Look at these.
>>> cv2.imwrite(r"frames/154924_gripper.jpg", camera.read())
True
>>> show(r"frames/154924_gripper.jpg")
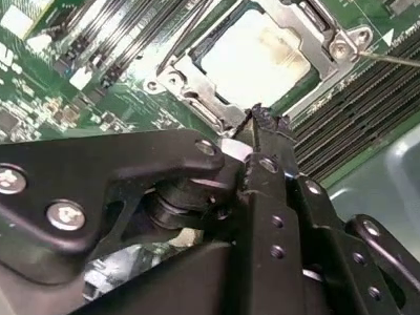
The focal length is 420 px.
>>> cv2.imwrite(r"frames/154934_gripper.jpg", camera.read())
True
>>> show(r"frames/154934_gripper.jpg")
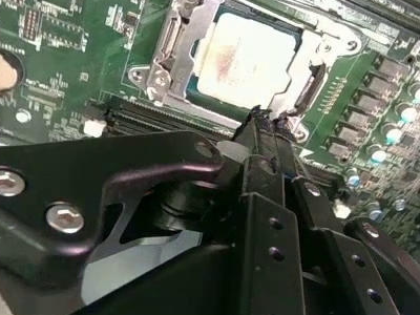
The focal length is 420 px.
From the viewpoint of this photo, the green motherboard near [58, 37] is 0.209 m away.
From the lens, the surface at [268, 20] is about 0.195 m away.
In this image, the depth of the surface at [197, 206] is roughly 0.110 m.
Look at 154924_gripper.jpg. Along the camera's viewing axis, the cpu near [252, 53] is 0.200 m out.
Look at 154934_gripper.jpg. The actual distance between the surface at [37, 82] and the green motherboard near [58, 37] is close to 0.029 m.
